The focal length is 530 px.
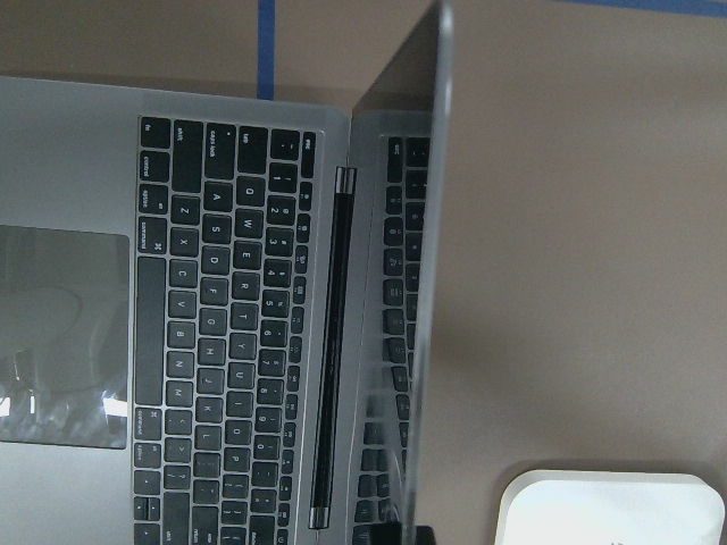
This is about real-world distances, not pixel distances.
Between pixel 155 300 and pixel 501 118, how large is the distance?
0.778 feet

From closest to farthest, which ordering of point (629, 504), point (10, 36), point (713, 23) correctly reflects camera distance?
point (10, 36) → point (713, 23) → point (629, 504)

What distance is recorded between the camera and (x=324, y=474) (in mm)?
339

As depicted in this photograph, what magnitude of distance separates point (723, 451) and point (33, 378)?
47.5cm

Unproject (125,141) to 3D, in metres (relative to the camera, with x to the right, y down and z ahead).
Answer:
(-0.134, -0.075, 0.298)

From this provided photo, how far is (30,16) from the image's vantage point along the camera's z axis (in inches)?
11.40

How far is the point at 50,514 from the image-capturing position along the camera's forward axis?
13.08 inches

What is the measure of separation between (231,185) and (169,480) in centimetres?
18.9

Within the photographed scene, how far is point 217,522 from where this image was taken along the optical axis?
13.36 inches

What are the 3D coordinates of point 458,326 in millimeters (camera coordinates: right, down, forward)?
(63, 34, 348)

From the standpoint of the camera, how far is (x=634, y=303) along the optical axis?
36.0 centimetres

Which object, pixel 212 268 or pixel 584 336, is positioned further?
pixel 584 336

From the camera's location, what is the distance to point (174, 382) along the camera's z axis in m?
0.32

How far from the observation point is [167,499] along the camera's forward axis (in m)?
0.33

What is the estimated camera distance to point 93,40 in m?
0.29

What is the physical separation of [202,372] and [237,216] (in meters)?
0.10

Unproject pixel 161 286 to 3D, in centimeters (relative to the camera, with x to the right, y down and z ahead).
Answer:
(-11.9, 0.7, 31.1)

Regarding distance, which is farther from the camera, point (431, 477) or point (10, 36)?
point (431, 477)

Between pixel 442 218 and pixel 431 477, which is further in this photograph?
pixel 431 477

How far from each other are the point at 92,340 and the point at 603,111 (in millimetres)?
345

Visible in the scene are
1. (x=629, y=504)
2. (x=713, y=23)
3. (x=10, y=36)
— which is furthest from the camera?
(x=629, y=504)

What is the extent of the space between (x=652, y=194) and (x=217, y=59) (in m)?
0.29

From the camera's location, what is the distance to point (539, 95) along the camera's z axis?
1.071ft
